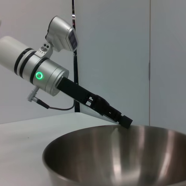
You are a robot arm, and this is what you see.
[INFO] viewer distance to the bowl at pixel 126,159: 16.1 inches
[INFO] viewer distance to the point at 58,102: 37.1 inches
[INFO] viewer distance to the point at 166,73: 23.3 inches
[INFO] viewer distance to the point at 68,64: 37.5 inches
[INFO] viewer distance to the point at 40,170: 18.2 inches
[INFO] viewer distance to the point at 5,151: 22.1 inches
